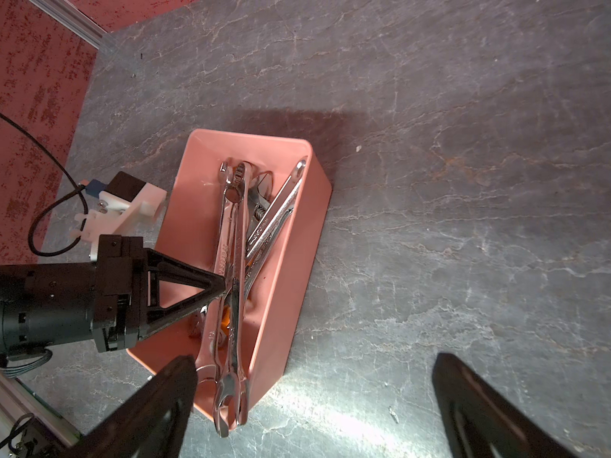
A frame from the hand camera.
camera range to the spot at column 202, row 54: 45 cm
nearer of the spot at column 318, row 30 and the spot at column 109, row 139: the spot at column 318, row 30
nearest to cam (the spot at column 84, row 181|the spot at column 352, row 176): the spot at column 352, row 176
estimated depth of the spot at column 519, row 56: 24 cm
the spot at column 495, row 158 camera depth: 23 cm
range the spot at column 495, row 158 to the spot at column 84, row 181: 70 cm
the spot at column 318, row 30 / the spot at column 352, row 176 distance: 21 cm
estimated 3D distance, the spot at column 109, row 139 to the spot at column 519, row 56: 67 cm
